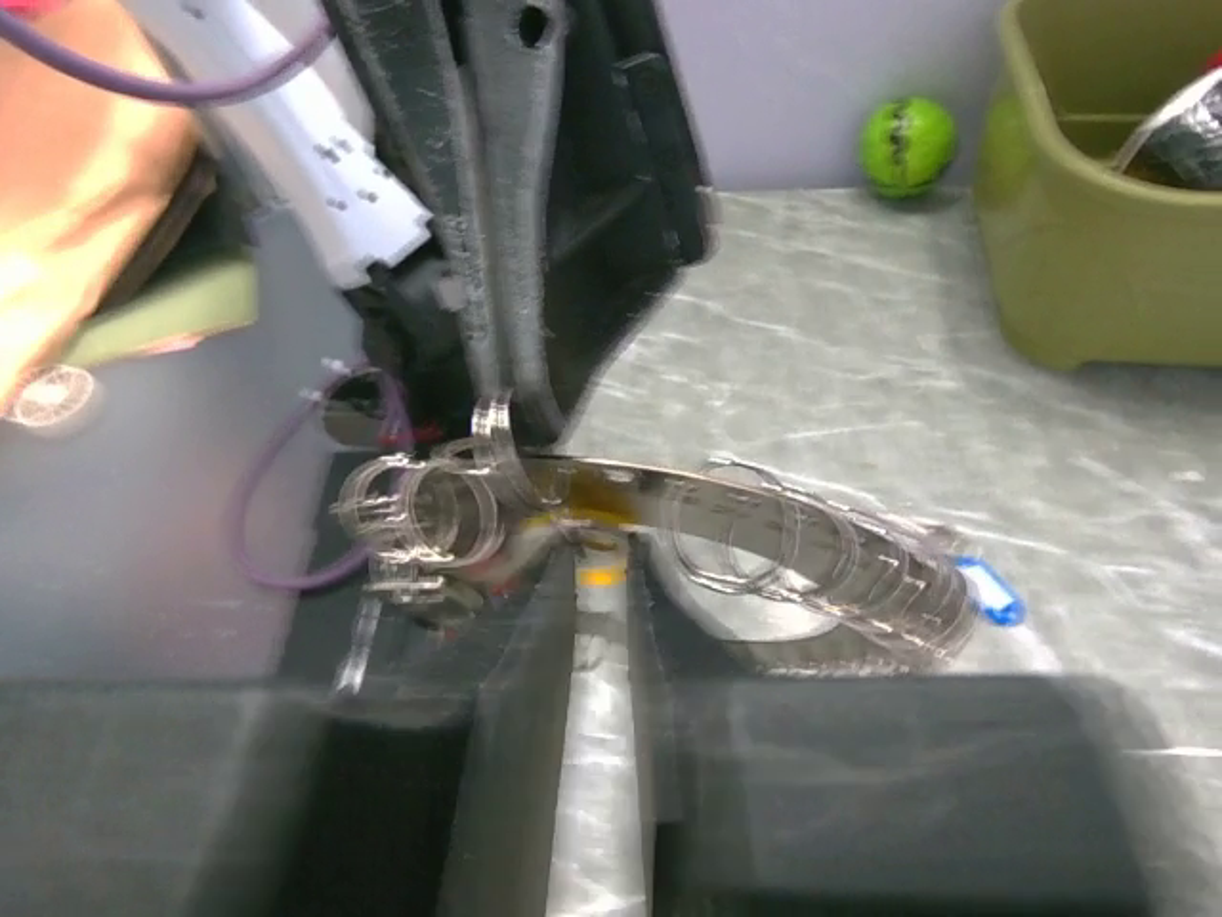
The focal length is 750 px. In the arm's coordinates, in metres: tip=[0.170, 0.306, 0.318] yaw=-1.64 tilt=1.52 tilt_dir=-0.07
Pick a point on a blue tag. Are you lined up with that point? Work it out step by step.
Blue tag: pixel (999, 602)
Going straight down, the gripper lands at: (658, 840)
Offset right in the picture ≈ 0.209 m
Offset up in the picture ≈ 0.127 m
Picture right, in the arm's axes = (cos(yaw), sin(yaw)) = (cos(-1.64), sin(-1.64)) = (-0.069, -0.998)
Picture up, in the arm's axes = (-sin(yaw), cos(yaw)) = (0.998, -0.069)
Move = offset right × picture right + offset up × picture up = 0.209 × (-0.069, -0.998) + 0.127 × (0.998, -0.069) = (0.112, -0.217) m
New position = tip + move = (0.170, 0.306) + (0.112, -0.217) = (0.282, 0.089) m
Distance to move = √(0.112² + (-0.217)²) = 0.244 m
Lined up (within 0.02 m)? 0.244 ≥ 0.02, so no
